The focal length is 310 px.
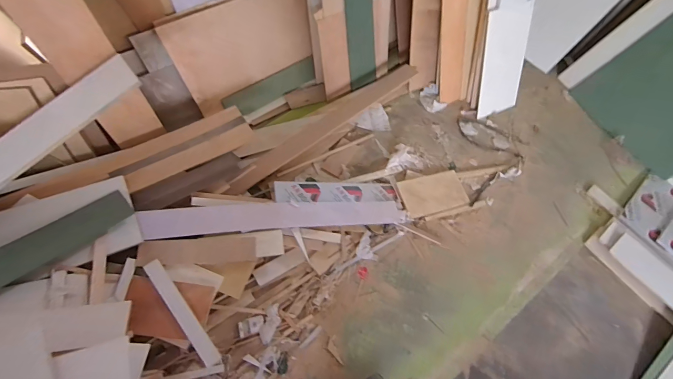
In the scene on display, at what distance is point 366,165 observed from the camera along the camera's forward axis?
5.650 ft

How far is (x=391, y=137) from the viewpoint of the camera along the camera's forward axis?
72.97 inches

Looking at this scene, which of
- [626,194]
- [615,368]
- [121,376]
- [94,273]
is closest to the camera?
[121,376]

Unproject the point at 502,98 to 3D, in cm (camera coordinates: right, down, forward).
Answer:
(105.8, -58.0, 194.4)

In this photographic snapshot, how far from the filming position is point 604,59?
197.6 centimetres

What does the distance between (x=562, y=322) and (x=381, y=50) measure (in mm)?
1703

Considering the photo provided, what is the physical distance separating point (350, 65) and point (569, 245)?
1523mm

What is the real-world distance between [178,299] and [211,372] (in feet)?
1.02

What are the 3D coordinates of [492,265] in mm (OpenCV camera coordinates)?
(768, 374, 1506)

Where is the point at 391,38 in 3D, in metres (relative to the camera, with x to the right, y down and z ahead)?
(0.346, -0.942, 1.905)

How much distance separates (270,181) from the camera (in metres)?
1.54

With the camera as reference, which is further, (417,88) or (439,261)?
(417,88)

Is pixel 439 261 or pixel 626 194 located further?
pixel 626 194

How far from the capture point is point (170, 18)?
1392 mm

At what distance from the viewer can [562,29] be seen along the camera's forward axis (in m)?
2.08

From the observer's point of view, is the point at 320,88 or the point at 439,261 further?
the point at 320,88

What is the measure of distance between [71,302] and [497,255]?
1770mm

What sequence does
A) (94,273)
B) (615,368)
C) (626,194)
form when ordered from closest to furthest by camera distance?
(94,273) < (615,368) < (626,194)

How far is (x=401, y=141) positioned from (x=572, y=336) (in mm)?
1245

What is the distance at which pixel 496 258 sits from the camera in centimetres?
152.3

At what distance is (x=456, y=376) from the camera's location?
1286 mm

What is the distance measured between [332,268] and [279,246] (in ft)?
0.93

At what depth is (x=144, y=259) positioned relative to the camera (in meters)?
1.18
